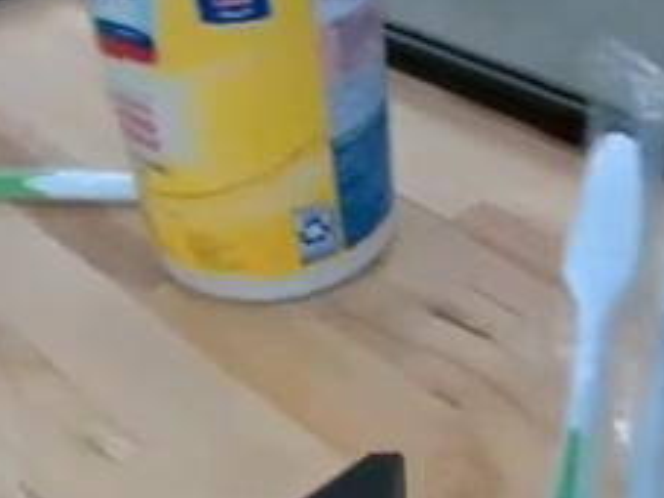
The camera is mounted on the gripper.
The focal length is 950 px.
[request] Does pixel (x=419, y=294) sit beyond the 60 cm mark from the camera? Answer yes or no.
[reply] No.
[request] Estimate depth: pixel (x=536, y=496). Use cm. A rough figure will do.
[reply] 30 cm.
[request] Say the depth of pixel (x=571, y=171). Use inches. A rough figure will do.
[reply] 19 in.
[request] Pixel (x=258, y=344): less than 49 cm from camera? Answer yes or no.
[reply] Yes.
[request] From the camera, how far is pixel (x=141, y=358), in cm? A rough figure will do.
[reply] 39 cm.
